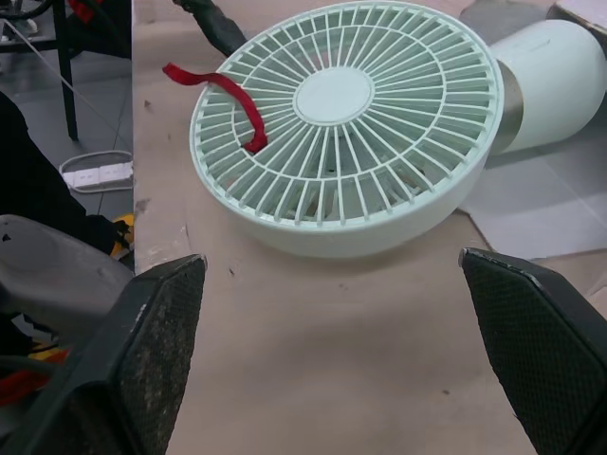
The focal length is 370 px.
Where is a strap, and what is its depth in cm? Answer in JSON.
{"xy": [213, 76], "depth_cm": 19.2}
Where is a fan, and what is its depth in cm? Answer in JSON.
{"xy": [377, 95], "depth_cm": 16.9}
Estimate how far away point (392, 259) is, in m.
0.207
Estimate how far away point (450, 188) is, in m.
0.144
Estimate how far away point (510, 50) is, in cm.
21.7
